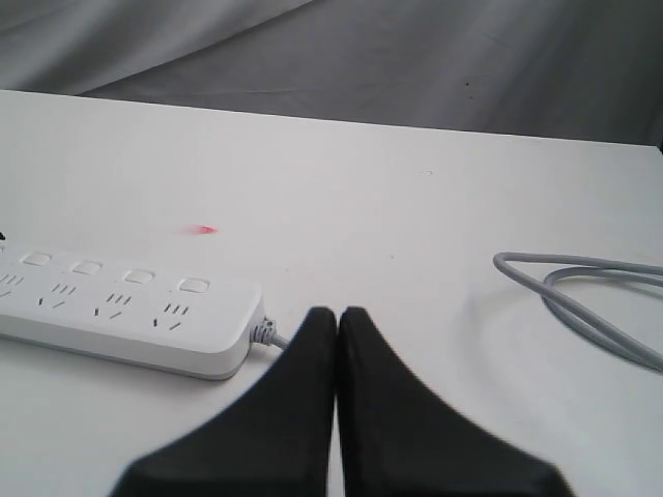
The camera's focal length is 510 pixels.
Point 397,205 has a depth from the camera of 0.507 meters.
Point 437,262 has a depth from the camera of 0.432 meters.
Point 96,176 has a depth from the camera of 0.542 meters.
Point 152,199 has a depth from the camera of 0.506 meters.
